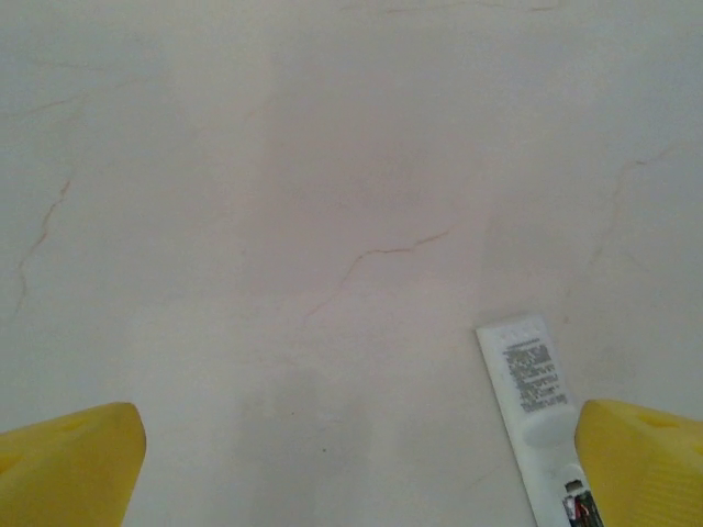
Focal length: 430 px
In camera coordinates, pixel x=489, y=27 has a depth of 38.4cm.
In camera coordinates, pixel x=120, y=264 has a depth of 28.8cm.
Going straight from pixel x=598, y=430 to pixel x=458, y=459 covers 21.6cm.
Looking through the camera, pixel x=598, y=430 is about 8.6cm away.
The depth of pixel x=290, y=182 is 31.9cm.
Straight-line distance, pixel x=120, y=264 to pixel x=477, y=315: 24.8cm.
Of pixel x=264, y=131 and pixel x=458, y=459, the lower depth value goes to pixel x=458, y=459.
